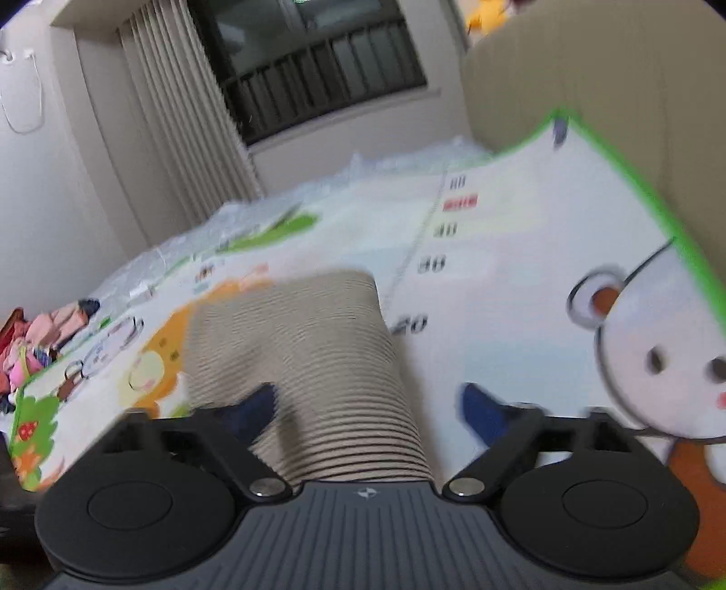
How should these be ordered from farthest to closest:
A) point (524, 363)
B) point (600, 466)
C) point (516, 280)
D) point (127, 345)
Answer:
point (127, 345)
point (516, 280)
point (524, 363)
point (600, 466)

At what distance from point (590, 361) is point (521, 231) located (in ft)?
0.696

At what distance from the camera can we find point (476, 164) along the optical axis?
608 millimetres

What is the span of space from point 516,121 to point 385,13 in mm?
1722

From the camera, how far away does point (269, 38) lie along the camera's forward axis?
168.0 cm

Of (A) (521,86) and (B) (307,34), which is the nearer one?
(A) (521,86)

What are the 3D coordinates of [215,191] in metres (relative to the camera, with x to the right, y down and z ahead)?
(-1.052, -0.785, 2.093)

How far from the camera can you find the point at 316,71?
1.820 meters

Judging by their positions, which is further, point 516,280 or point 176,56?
point 176,56

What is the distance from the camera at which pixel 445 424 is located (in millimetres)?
196

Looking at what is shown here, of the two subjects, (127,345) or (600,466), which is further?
(127,345)

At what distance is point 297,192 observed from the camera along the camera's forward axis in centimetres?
109.4

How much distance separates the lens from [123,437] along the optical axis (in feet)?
0.213

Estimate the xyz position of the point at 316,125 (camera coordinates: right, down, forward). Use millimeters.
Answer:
(-320, -1140, 1934)

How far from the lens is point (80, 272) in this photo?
4.416 ft

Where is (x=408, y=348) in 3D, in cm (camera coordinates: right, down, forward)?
(3.3, 3.5, 26.6)

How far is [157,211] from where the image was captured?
1963mm

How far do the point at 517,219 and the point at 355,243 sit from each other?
232 mm

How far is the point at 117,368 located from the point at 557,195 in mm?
679

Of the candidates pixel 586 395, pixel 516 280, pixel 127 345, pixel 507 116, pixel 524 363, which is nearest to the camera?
pixel 586 395

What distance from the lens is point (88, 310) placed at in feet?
2.765

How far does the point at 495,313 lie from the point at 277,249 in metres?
0.436

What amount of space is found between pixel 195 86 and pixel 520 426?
248.7 cm
